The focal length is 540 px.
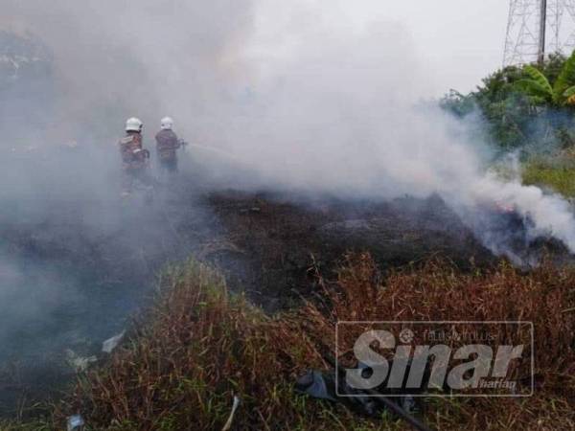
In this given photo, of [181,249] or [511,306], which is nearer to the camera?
[511,306]

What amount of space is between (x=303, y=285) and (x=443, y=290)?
166 centimetres

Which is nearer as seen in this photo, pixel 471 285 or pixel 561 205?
pixel 471 285

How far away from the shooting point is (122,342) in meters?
4.80

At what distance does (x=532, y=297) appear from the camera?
4.79m

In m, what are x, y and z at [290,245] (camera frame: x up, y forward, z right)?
(-0.41, 7.27, 0.05)

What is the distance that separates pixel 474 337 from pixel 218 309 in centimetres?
217

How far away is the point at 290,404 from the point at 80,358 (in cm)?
198

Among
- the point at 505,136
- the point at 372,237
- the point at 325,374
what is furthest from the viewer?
the point at 505,136

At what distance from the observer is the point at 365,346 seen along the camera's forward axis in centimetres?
455

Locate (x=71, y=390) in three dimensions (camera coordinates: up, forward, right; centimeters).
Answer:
(-137, 424, -169)

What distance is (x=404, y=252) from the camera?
699 centimetres

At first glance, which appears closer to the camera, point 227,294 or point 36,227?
point 227,294

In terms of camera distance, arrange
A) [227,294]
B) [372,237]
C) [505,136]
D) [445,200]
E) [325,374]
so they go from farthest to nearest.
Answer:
[505,136]
[445,200]
[372,237]
[227,294]
[325,374]

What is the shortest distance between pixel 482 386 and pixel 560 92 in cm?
1487

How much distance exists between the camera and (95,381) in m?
4.22

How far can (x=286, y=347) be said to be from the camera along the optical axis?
4.41m

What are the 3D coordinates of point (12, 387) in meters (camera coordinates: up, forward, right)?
(-1.40, 4.42, -2.24)

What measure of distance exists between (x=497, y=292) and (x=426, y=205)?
486 cm

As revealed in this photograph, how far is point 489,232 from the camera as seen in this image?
775cm

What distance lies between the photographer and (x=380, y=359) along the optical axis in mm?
4402

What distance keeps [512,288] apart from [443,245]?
232cm

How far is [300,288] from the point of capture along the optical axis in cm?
598
